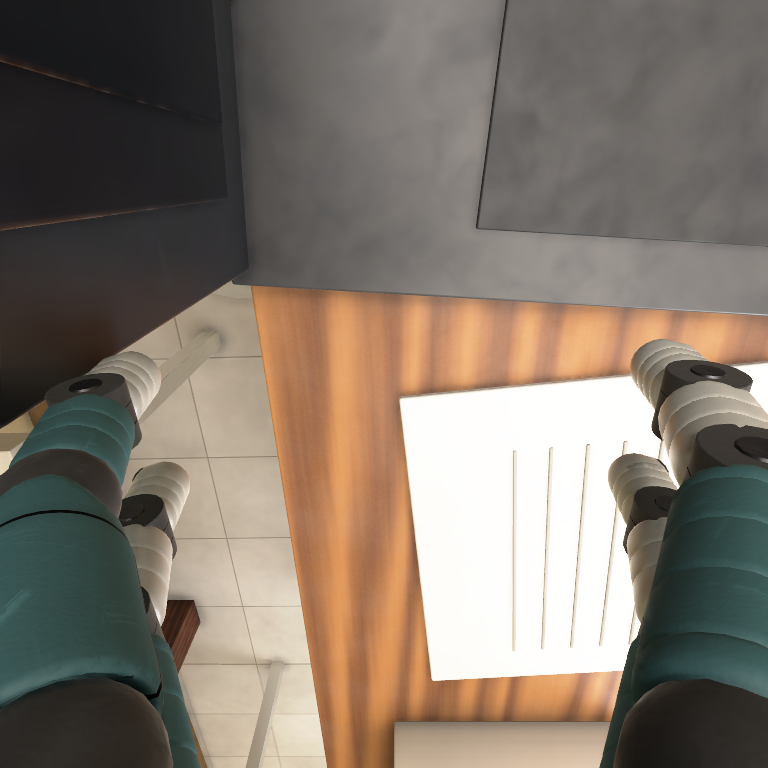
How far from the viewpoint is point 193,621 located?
1506mm

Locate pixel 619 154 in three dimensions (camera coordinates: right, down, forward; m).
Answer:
(0.122, -0.119, 0.233)

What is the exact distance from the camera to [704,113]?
225mm

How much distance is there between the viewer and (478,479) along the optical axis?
33.8 cm

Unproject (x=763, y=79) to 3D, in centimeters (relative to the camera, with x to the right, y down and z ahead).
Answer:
(18.4, -14.7, 21.8)

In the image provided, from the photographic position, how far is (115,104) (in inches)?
4.85

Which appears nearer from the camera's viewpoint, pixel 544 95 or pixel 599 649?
pixel 544 95

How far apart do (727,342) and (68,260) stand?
13.99 inches

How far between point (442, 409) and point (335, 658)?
29.1 centimetres

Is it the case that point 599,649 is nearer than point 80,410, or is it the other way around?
point 80,410

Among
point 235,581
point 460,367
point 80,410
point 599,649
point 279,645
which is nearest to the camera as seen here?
point 80,410

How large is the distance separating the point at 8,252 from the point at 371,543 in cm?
33.0

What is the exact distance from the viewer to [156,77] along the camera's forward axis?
0.454 feet

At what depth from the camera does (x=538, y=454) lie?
0.328 m

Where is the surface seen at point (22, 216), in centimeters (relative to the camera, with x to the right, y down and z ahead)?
(-7.5, -3.5, 9.4)

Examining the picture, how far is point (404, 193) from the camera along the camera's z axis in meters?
0.246

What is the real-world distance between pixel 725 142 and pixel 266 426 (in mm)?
1138

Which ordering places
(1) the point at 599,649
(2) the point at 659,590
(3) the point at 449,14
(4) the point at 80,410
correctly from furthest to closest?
(1) the point at 599,649
(3) the point at 449,14
(4) the point at 80,410
(2) the point at 659,590

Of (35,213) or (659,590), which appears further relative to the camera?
(35,213)

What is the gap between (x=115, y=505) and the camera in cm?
7.9

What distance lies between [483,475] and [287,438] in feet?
0.487

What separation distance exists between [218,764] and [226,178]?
2.519 metres

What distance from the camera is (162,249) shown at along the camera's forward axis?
160 millimetres
